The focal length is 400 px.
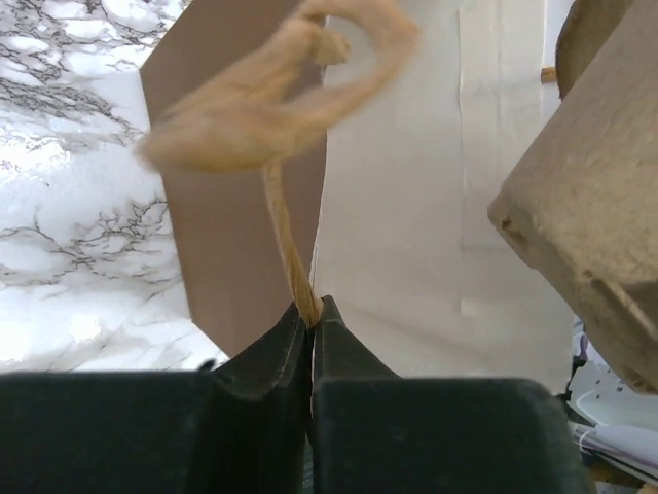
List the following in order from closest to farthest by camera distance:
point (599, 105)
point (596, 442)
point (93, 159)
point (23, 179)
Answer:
1. point (599, 105)
2. point (23, 179)
3. point (93, 159)
4. point (596, 442)

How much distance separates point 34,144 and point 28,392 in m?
0.321

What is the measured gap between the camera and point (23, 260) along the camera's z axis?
0.936 ft

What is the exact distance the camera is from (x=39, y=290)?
0.293m

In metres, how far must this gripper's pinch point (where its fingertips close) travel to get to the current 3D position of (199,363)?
0.261

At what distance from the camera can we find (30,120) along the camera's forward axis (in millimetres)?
278

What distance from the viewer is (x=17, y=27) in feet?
0.883

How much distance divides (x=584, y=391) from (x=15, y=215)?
59.4 centimetres

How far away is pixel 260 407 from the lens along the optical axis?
44 mm

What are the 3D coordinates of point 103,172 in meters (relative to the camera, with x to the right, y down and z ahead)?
(-0.176, -0.061, 0.307)

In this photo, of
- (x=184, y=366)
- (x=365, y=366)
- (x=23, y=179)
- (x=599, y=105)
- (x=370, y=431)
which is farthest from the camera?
(x=184, y=366)

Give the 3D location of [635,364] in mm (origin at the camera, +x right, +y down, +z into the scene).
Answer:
(52, 19, 68)

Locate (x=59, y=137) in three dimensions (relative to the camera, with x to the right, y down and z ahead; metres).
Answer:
(-0.198, -0.083, 0.289)

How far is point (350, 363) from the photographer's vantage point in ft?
0.273

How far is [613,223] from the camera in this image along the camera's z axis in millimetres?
57

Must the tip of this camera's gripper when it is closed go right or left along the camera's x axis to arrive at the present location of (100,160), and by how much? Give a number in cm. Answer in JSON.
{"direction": "left", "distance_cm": 17.0}

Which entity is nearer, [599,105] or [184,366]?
[599,105]

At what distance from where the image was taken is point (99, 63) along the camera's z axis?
11.69 inches

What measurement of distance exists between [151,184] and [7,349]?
6.18 inches

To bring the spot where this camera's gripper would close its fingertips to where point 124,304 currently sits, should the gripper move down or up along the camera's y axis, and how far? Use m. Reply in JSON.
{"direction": "down", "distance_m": 0.024}

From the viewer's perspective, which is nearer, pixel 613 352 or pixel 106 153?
pixel 613 352

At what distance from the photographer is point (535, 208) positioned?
6.1 centimetres

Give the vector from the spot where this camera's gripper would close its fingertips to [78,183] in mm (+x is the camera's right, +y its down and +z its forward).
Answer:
(-183, -70, 150)

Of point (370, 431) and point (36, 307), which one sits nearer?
point (370, 431)

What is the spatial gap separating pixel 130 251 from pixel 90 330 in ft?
0.225

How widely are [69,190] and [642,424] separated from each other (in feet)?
1.897

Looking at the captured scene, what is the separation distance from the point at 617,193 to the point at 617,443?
2.887 ft
